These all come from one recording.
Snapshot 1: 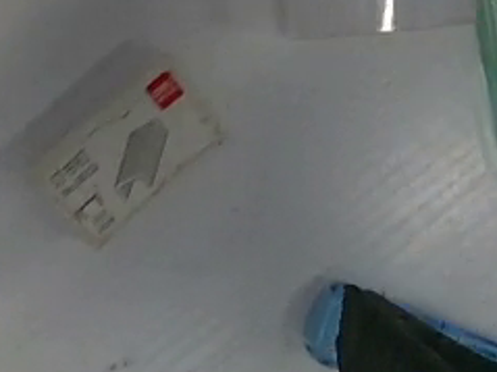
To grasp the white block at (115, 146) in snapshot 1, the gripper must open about 1.1 inches.
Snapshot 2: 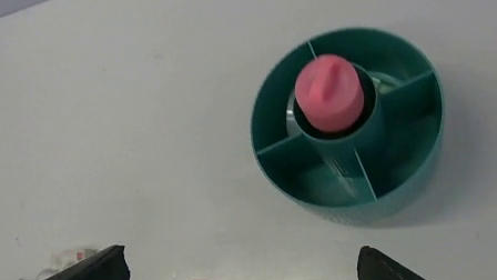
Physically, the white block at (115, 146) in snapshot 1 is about 2.0 inches in length.
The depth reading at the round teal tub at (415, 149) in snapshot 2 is 14.8 inches.
